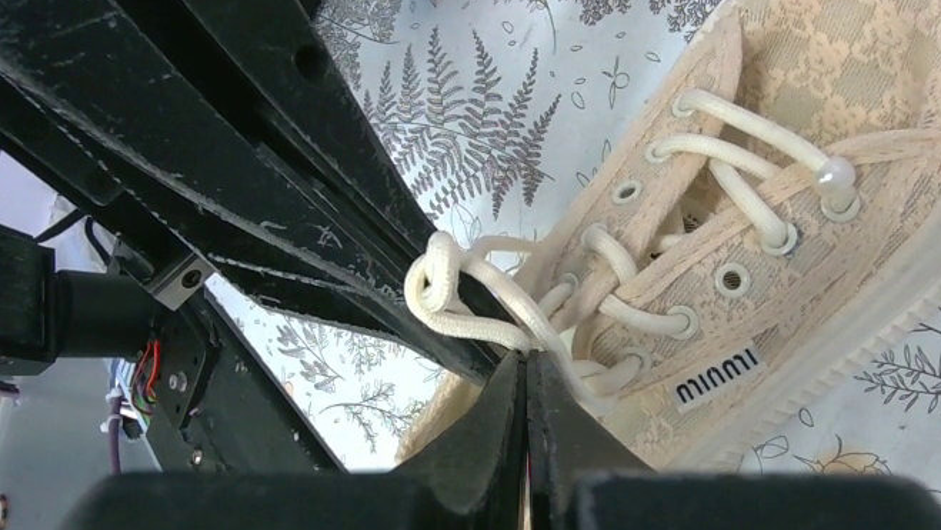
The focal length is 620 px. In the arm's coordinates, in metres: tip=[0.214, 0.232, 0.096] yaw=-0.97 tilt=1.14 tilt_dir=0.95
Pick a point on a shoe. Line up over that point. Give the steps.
Shoe: at (830, 167)
Going straight down, the gripper lands at: (685, 368)
Gap right in the image: about 0.064 m
Gap up in the image: about 0.044 m
Image right, in the arm's axes = (cos(yaw), sin(yaw)) = (cos(-0.97), sin(-0.97)) = (0.565, -0.825)
Image up, in the arm's axes = (-sin(yaw), cos(yaw)) = (0.825, 0.565)
Move = gap right * image right + gap up * image up = 0.064 * (0.565, -0.825) + 0.044 * (0.825, 0.565) = (0.072, -0.028) m
New position = tip + move = (0.214, 0.232) + (0.072, -0.028) = (0.286, 0.204) m
Length of the move = sqrt(0.072^2 + (-0.028)^2) = 0.077 m
Lined up before moving (within 0.02 m)? 0.077 >= 0.02, so no
